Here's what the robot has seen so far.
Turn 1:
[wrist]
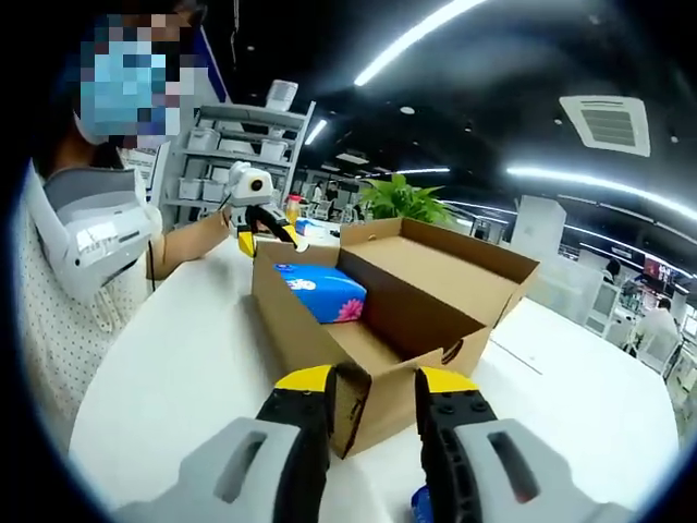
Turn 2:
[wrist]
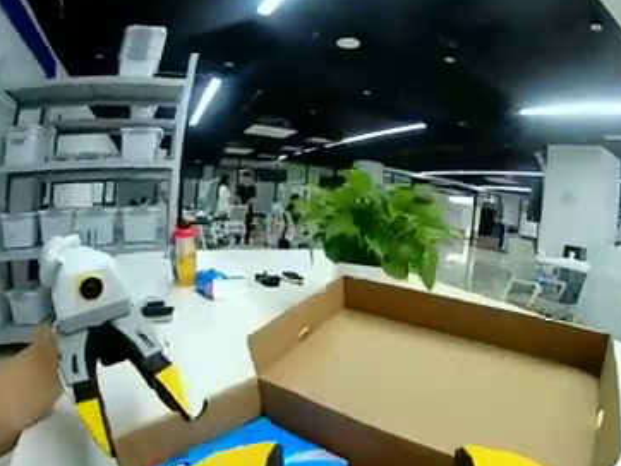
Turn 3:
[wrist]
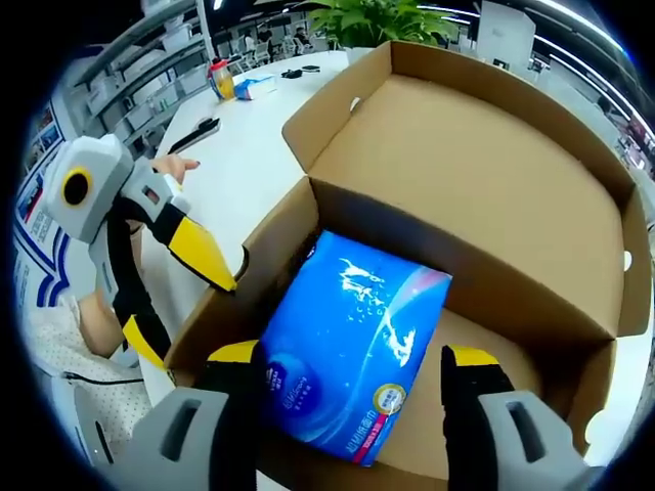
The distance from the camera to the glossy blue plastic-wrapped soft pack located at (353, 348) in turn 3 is 10 cm.
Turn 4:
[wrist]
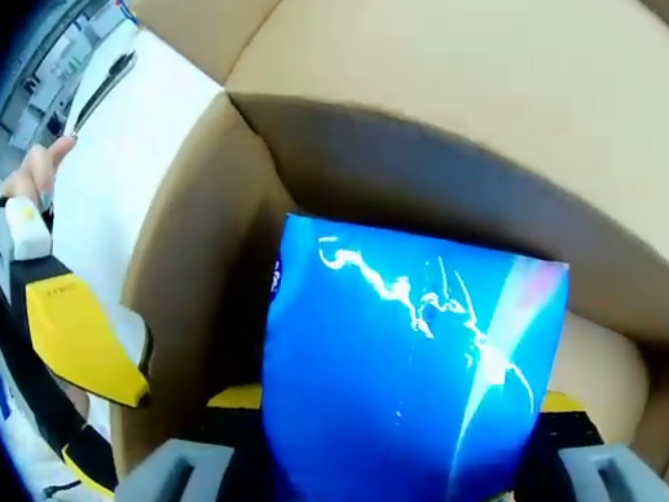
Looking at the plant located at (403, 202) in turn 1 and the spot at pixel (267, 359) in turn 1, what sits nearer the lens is the spot at pixel (267, 359) in turn 1.
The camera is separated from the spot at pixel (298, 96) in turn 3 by 45 cm.
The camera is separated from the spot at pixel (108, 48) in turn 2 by 295 cm.
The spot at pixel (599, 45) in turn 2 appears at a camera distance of 181 cm.
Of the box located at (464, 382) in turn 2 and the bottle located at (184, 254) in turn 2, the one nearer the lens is the box.
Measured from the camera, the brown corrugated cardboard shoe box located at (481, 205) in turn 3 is 11 cm away.
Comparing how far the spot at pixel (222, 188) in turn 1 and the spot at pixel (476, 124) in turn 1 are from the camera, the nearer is the spot at pixel (222, 188) in turn 1.
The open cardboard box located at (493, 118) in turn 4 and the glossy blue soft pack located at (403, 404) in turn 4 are 7 cm apart.
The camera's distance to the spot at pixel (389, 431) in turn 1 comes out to 14 cm.
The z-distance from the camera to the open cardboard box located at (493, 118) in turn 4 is 4 cm.
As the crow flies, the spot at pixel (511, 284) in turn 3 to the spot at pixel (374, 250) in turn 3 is 9 cm.
